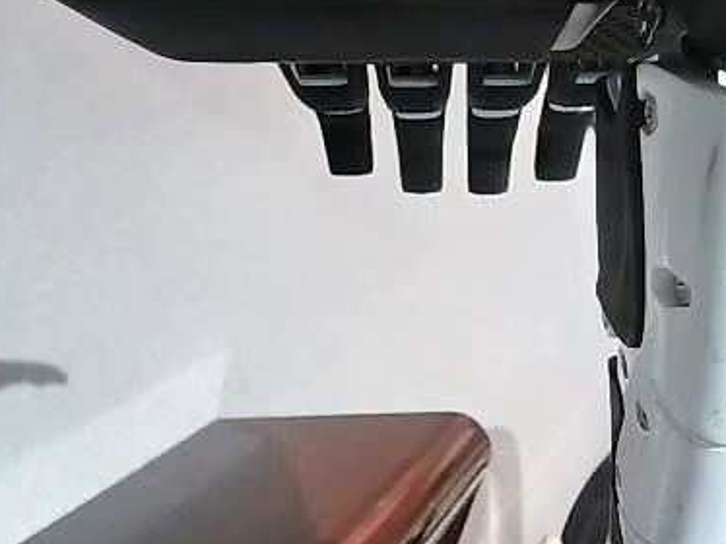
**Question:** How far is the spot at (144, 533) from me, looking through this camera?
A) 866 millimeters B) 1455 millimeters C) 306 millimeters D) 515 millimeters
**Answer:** D

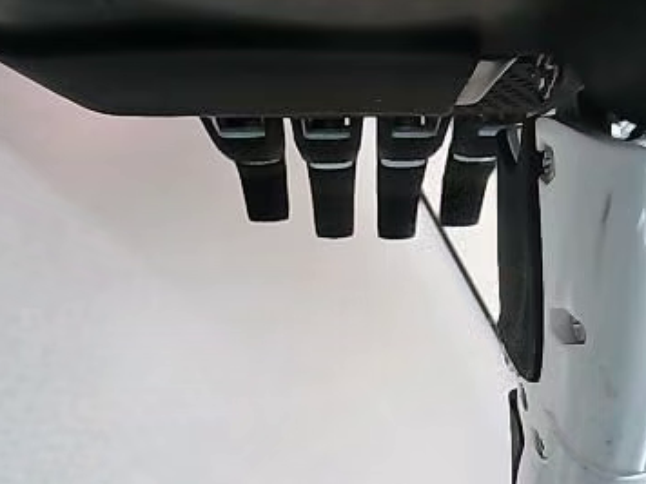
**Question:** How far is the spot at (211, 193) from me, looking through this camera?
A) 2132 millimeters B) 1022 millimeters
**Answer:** B

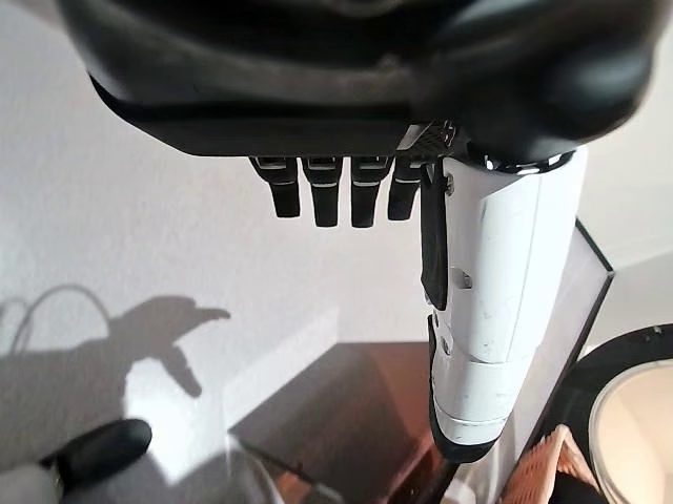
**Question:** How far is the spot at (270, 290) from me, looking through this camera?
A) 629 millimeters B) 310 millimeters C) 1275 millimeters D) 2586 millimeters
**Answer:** A

